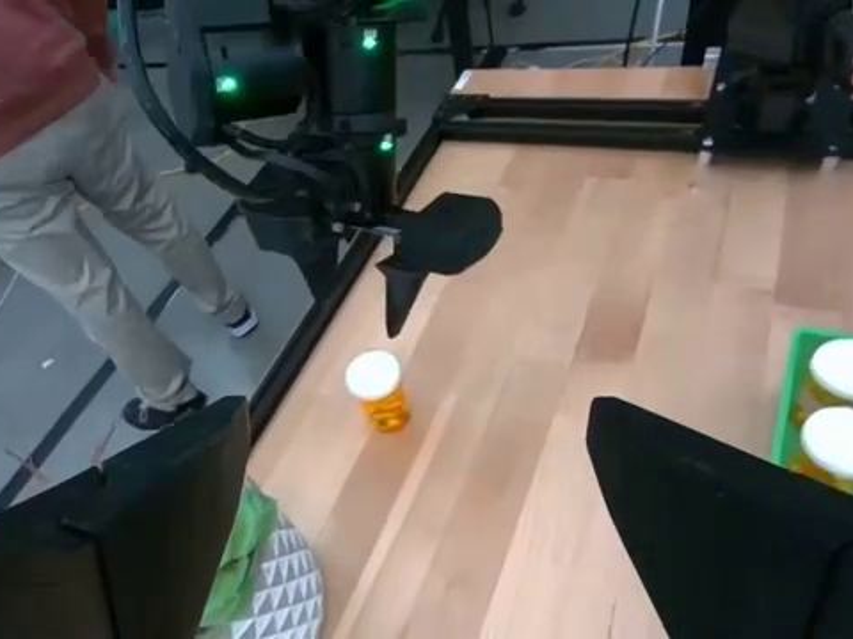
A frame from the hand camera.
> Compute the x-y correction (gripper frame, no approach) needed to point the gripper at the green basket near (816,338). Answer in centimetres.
Right by 32.7 centimetres, then down by 9.4 centimetres.
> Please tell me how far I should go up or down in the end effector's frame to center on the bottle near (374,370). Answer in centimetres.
Down by 14.0 centimetres.
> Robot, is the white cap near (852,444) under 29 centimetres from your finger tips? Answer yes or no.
No.
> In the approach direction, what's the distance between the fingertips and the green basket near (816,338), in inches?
11.4 inches.
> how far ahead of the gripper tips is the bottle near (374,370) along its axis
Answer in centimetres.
33.5 centimetres.
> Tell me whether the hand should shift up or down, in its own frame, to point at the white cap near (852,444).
Down.
